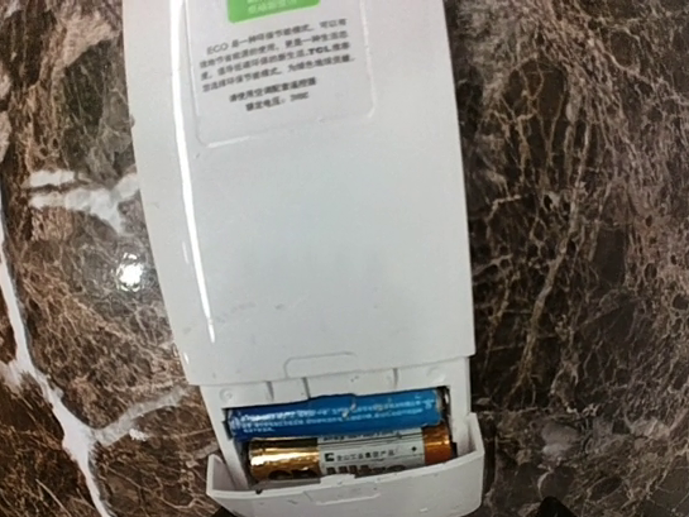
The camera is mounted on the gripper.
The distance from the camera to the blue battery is 0.080 m.
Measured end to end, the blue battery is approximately 0.042 m.
